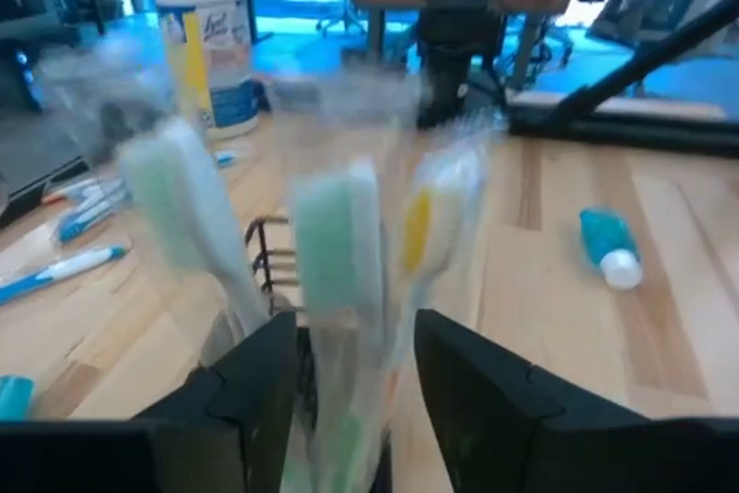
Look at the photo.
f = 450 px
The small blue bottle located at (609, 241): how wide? 1.4 in
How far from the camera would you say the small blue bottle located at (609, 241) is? 13.8 in
